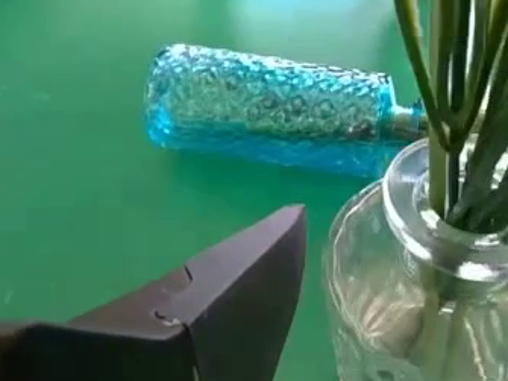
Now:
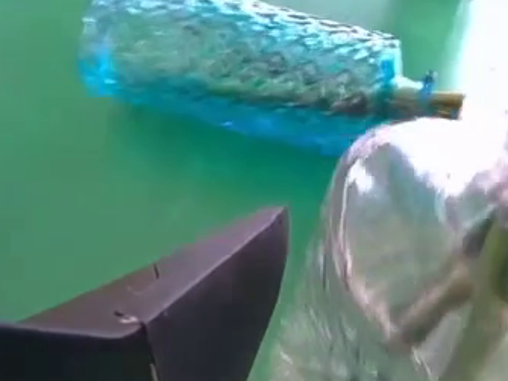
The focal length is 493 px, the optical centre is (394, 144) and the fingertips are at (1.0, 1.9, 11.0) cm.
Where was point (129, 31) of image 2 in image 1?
[183, 91]
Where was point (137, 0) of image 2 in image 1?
[186, 67]
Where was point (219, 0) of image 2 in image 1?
[247, 60]
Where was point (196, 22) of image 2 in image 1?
[233, 79]
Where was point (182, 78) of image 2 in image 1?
[226, 123]
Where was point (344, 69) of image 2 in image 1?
[352, 103]
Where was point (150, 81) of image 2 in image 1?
[200, 128]
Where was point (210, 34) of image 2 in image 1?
[245, 87]
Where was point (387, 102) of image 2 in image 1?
[388, 127]
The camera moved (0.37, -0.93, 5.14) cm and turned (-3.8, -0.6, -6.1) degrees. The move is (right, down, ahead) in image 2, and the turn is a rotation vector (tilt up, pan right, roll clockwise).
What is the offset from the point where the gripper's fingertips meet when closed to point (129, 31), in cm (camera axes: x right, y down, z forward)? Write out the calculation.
Same point in image 1: (183, 91)
Lens distortion: small
Corrected for the turn = (183, 91) rotated by (3.8, 0.6, 6.1) degrees = (195, 36)
Disparity in x = 195 - 129 = 66 px
Pixels from centre = 195 - 394 = -199 px
Depth = (focal length · move right - pixels from centre · move ahead) / disparity = (493 · 0.37 - (-199) · 5.14) / 66 = (182.41 - (-1022.86)) / 66 = 1205.27 / 66 = 18.3 cm
Right of the camera = (x - centre x) · depth / focal length = (129 - 394) · 18.3 / 493 = -9.8 cm
Down from the camera = (y - centre y) · depth / focal length = (31 - 144) · 18.3 / 493 = -4.2 cm
Offset = (right, down, depth) - fingertips = (-9.8, -4.2, 18.3) - (1.0, 1.9, 11.0) = (-10.8, -6.1, 7.3) cm
Between the fingers? no
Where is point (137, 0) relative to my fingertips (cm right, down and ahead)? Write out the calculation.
Same point in image 1: (186, 67)
Lens distortion: small
Corrected for the turn = (186, 67) rotated by (3.8, 0.6, 6.1) degrees = (200, 12)
Disparity in x = 200 - 137 = 63 px
Pixels from centre = 200 - 394 = -194 px
Depth = (focal length · move right - pixels from centre · move ahead) / disparity = (493 · 0.37 - (-194) · 5.14) / 63 = (182.41 - (-997.16)) / 63 = 1179.57 / 63 = 18.7 cm
Right of the camera ≈ -9.9 cm
Down from the camera ≈ -5.5 cm
Offset = (right, down, depth) - fingertips = (-9.9, -5.5, 18.7) - (1.0, 1.9, 11.0) = (-10.9, -7.4, 7.7) cm
Between the fingers? no
